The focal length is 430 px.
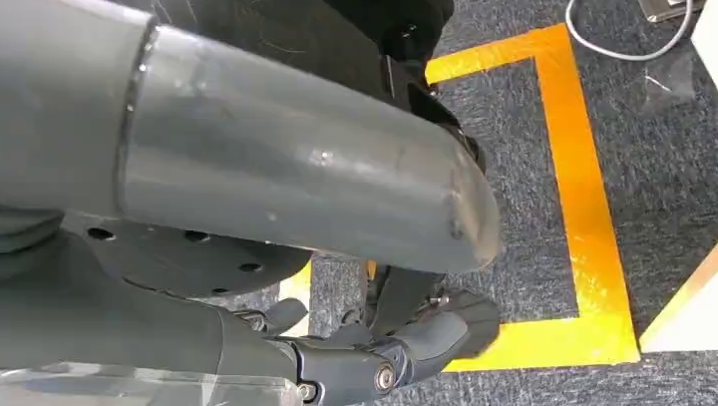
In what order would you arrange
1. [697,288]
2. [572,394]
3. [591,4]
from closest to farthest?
[697,288], [572,394], [591,4]

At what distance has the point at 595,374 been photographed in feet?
1.980

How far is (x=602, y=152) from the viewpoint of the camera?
0.730m

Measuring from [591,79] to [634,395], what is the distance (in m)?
0.534

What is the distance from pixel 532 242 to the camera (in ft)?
2.289

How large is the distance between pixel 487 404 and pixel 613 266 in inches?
11.14

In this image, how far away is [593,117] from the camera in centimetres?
76.0

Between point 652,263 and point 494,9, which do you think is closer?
point 652,263

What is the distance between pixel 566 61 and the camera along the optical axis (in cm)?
82.0

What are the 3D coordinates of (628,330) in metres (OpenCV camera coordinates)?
(0.388, 0.184, 0.614)

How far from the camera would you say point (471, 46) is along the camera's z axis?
2.906ft

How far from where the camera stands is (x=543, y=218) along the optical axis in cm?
70.9

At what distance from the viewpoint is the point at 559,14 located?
86.7 centimetres

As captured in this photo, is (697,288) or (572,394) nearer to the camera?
(697,288)

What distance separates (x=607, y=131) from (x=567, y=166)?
0.313 feet

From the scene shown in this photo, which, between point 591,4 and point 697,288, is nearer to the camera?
point 697,288

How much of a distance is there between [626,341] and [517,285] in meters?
0.164

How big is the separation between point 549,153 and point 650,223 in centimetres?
19.0

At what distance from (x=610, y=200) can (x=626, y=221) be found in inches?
1.66

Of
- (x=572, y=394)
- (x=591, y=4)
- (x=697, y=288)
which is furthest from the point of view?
(x=591, y=4)

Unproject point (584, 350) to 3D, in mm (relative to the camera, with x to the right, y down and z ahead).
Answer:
(327, 214, 618)

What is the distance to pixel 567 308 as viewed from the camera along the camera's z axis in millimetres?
645

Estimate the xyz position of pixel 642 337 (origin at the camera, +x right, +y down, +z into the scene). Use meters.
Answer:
(0.386, 0.183, 0.580)
